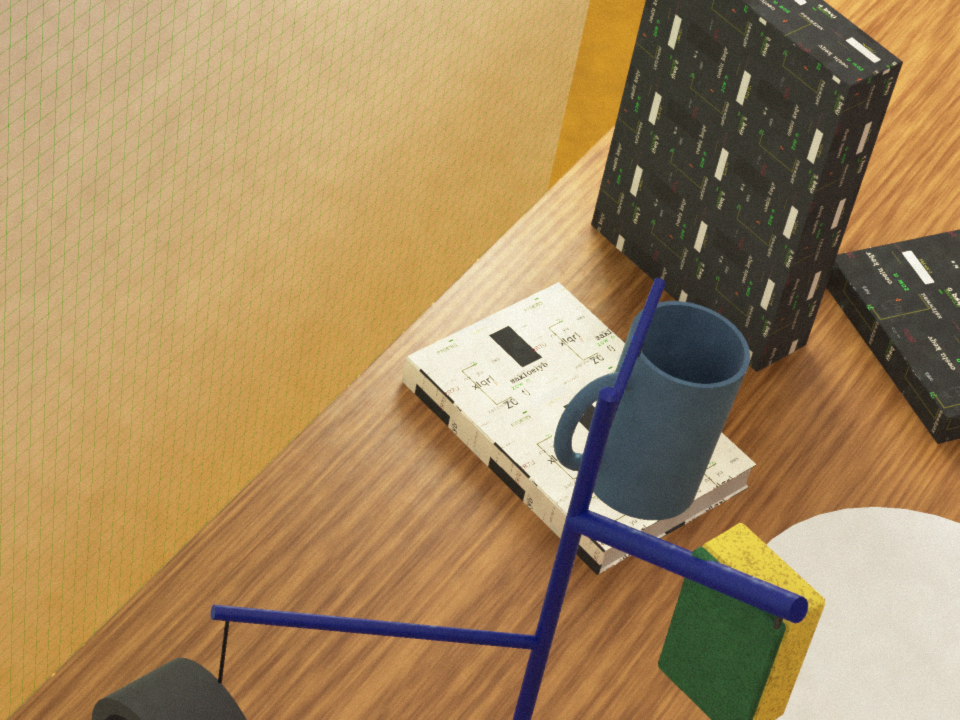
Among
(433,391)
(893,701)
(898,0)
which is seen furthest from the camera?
(898,0)

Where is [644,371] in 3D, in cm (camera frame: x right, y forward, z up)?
(8.7, 131.7, -0.6)

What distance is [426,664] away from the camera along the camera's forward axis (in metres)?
1.612

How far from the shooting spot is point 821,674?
1.650 meters

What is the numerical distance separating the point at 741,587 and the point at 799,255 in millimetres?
614

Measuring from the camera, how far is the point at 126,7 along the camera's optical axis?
170.7 centimetres

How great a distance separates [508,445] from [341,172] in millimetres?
529

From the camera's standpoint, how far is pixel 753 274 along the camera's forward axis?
71.05 inches

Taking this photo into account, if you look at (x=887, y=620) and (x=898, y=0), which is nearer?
(x=887, y=620)

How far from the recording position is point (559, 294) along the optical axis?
72.34 inches

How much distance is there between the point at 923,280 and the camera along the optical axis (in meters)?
1.903

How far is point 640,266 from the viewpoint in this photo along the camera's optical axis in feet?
6.249

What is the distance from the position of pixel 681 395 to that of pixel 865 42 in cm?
46.9

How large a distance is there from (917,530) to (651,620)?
211 millimetres

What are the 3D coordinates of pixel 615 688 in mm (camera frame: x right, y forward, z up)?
(88, 1621, -213)

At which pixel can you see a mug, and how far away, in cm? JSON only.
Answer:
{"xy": [663, 411], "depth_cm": 132.4}

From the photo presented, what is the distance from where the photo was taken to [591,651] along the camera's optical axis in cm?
164.0

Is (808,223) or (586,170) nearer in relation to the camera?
(808,223)
